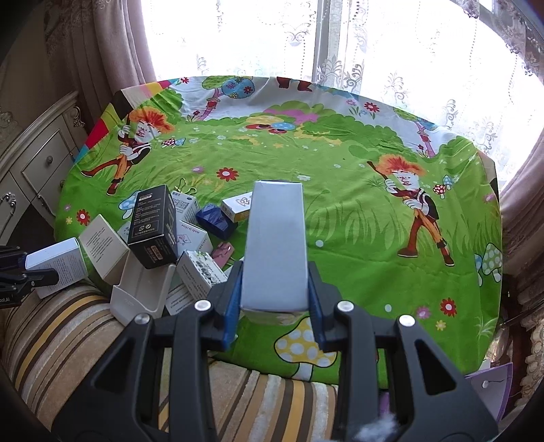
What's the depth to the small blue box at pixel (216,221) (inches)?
10 in
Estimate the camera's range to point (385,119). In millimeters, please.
472 mm
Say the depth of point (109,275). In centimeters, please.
17 cm
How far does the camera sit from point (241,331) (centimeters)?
19 cm
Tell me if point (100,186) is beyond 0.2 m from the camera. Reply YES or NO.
YES
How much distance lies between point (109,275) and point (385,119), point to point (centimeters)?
65 cm
